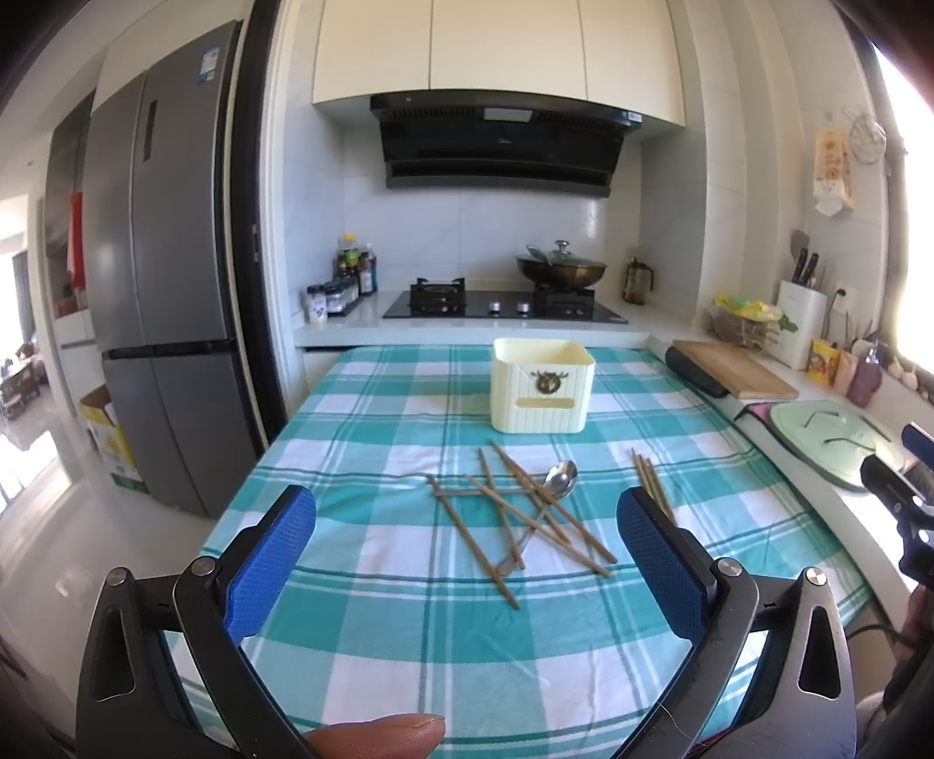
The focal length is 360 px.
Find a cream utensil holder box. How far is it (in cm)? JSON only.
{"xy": [540, 380], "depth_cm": 54.2}
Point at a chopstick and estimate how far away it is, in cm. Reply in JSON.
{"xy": [478, 552], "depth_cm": 36.4}
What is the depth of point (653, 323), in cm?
105.1
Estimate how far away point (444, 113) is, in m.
0.925
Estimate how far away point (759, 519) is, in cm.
35.7
